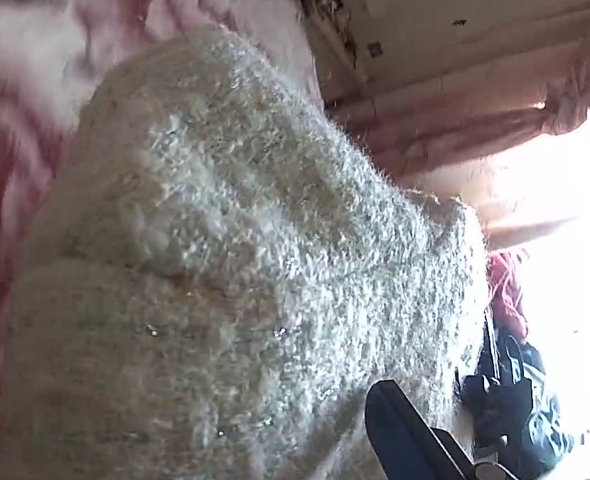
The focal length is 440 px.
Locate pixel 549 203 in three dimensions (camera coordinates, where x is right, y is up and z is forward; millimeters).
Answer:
(852, 130, 1263)

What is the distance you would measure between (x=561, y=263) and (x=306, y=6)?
4.859 feet

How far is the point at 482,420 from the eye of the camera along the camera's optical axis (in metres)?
1.431

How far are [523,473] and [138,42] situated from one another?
1.718 meters

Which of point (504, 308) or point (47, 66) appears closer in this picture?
point (47, 66)

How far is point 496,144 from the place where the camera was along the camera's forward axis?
135.6cm

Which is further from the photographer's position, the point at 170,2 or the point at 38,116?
the point at 170,2

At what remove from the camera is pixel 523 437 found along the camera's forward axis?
1304 mm

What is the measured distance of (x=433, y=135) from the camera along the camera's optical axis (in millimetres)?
1429

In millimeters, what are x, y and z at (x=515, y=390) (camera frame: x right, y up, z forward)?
(841, -532, 1400)

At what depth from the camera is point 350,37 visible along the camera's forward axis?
1.552 metres

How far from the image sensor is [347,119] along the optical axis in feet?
5.561

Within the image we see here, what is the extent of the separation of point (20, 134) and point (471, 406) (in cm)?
165.7

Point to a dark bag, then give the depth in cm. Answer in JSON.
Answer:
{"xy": [513, 407], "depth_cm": 137.1}

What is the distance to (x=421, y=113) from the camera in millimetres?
1546

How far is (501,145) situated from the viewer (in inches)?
53.37

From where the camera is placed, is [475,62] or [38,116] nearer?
[38,116]

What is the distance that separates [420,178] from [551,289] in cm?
88.5
